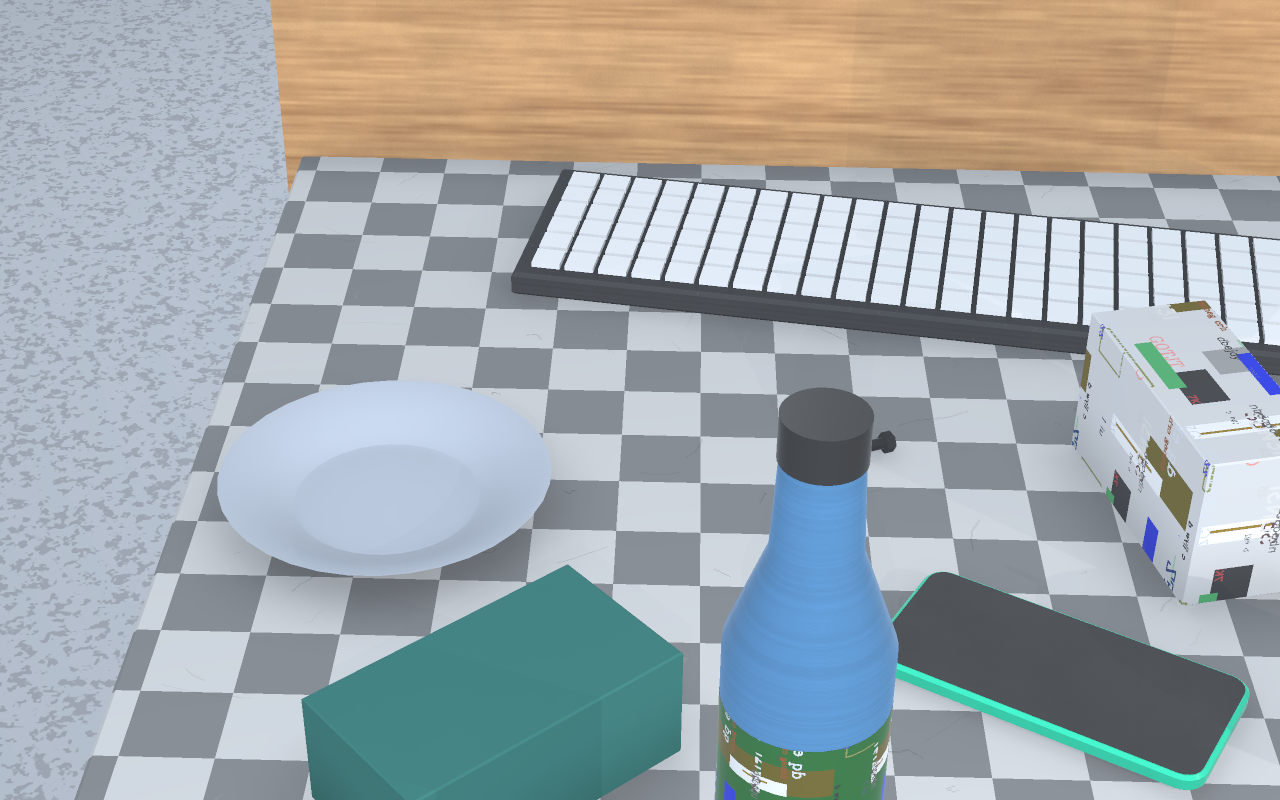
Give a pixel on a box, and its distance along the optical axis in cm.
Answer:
[504, 705], 79.0 cm

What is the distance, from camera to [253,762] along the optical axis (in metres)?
0.840

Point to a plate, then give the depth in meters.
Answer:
(384, 478), 0.997 meters

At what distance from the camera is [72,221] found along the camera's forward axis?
8.743 feet

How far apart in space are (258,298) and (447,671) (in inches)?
15.71

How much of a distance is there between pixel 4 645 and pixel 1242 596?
137.2 centimetres

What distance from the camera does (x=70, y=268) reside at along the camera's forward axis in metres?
2.565

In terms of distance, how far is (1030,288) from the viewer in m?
1.127

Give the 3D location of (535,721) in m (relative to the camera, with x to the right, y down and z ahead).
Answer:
(-0.040, 0.123, 0.783)

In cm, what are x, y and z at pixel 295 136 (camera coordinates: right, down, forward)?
(-21.5, -16.4, 127.9)

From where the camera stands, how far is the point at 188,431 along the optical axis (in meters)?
2.272

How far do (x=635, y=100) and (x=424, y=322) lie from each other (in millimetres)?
227

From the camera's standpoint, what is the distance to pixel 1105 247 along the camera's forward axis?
1166mm

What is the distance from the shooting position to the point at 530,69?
1.250 metres

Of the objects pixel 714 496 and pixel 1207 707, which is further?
pixel 714 496

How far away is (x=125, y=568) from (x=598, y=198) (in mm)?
1035

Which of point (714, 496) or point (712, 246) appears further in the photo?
point (712, 246)

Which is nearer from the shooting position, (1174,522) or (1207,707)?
(1207,707)

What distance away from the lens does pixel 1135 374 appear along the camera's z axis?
3.110 feet
